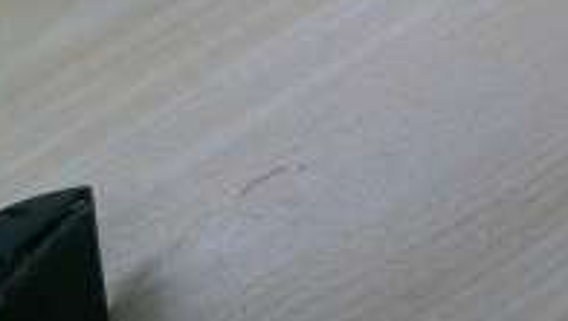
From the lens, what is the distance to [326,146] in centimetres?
11.0

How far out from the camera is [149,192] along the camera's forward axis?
0.358ft

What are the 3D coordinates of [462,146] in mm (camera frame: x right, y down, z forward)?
(31, -3, 107)

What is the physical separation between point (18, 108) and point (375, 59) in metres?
0.07

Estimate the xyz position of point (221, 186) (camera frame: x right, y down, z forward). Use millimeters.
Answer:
(-10, 4, 108)

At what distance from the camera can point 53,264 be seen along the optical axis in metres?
0.07

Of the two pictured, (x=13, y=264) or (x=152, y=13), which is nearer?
(x=13, y=264)

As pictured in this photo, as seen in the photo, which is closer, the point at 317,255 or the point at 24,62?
the point at 317,255

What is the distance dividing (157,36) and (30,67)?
0.96 inches

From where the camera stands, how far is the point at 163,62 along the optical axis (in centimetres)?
12.2

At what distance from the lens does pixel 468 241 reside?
0.10 meters

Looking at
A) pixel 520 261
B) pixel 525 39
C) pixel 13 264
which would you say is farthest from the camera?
pixel 525 39

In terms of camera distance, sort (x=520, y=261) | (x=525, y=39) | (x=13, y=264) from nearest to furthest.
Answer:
(x=13, y=264)
(x=520, y=261)
(x=525, y=39)

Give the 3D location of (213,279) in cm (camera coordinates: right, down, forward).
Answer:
(-1.1, 1.9, 10.1)

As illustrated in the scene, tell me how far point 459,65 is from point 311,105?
1.13 inches

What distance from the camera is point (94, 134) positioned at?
116 millimetres

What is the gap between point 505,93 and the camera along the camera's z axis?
0.11 metres

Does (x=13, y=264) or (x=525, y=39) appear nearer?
(x=13, y=264)

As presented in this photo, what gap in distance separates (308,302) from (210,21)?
0.06 meters

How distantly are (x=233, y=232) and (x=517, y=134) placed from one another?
52 millimetres

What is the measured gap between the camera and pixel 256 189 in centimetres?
10.7

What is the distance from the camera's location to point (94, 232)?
3.34 inches

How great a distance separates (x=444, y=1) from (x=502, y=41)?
1.4 cm
